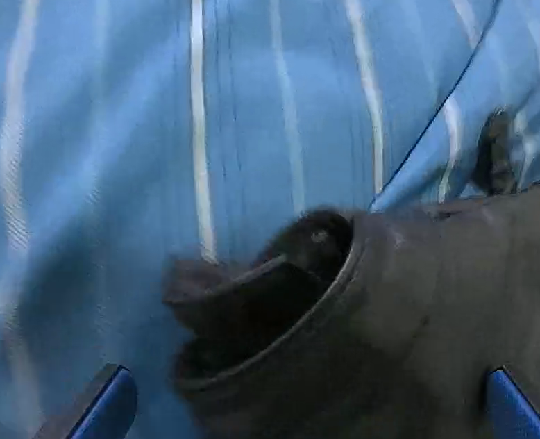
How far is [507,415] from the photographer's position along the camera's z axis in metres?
0.090

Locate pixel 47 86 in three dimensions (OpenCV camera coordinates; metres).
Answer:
(-0.084, -0.050, 0.140)

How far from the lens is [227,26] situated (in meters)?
0.155

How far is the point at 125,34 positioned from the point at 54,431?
0.437 ft

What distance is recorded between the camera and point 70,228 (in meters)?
0.133

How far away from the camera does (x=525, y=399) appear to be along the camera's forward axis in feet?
0.275

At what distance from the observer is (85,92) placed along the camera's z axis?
0.141 meters

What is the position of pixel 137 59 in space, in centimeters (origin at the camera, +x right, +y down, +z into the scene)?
(-4.9, -5.9, 14.5)

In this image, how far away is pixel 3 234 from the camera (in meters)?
0.131

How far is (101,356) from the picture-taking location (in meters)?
0.133

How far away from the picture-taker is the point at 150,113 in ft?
0.469

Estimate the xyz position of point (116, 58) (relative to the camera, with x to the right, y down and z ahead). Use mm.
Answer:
(-57, -59, 144)

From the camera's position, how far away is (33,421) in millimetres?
126
